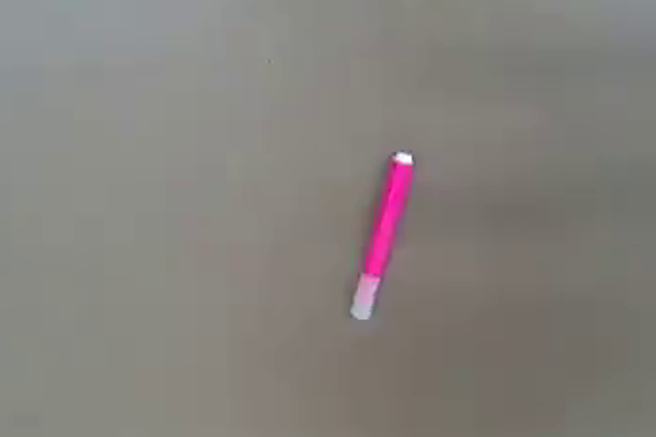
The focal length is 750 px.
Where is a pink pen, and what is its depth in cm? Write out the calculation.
Pixel: (379, 235)
Endpoints: (361, 317), (406, 152)
Apparent size = √((406 - 361)² + (317 - 152)²) = 171 px
Actual size ≈ 13.3 cm
Distance = focal length × actual size / apparent size = 750 × 13.3 / 171 = 58.3 cm
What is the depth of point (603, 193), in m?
0.574
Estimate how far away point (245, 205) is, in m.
0.564
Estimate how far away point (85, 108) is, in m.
0.541
